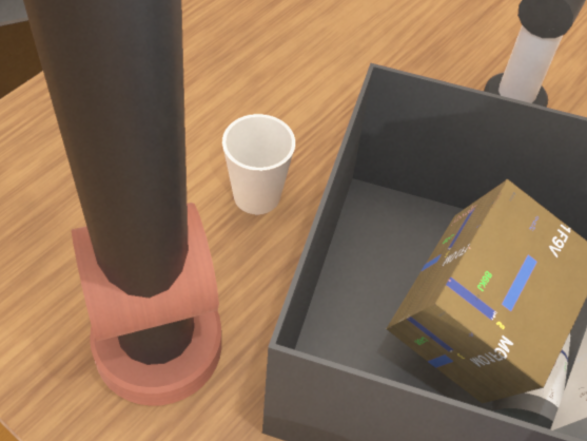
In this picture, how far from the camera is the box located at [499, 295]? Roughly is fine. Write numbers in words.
Sixty-two centimetres.
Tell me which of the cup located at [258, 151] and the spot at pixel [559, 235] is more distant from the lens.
The cup located at [258, 151].
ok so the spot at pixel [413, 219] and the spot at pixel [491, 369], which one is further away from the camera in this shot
The spot at pixel [413, 219].
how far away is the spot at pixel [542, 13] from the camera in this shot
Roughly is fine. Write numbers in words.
Seventy-nine centimetres.
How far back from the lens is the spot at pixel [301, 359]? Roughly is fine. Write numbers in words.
Fifty-seven centimetres.
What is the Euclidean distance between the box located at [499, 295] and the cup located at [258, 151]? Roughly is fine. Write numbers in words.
Thirty-two centimetres.
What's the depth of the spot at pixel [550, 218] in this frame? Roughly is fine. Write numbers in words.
Sixty-six centimetres.
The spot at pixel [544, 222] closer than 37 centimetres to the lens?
No.
